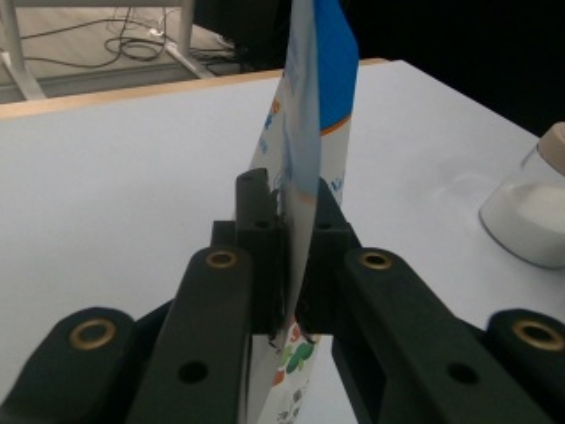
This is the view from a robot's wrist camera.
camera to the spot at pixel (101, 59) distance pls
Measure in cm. 171.8 centimeters
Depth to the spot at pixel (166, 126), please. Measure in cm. 32.9 centimeters
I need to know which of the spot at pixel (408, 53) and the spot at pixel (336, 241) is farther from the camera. the spot at pixel (408, 53)
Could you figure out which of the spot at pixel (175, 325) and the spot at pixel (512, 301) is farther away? the spot at pixel (512, 301)
